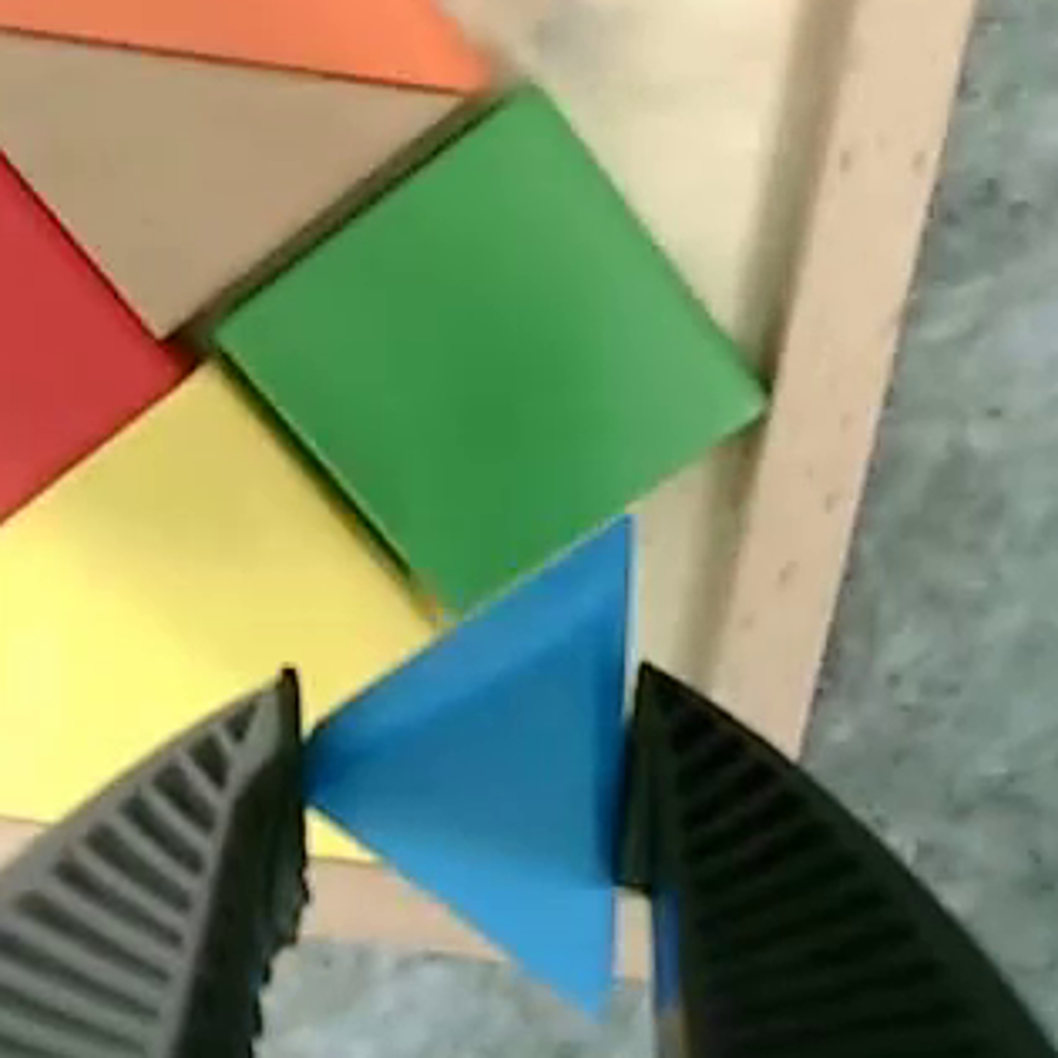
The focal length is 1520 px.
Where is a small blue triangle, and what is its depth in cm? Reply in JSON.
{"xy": [502, 733], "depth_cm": 11.1}
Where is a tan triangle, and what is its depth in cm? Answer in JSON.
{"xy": [169, 159], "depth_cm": 12.1}
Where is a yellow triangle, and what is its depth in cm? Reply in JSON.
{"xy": [99, 649], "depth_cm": 14.1}
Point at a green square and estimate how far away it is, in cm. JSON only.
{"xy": [481, 340], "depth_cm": 12.4}
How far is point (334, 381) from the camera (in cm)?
12.6
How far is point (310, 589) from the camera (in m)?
0.139
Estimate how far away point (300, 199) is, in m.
0.123
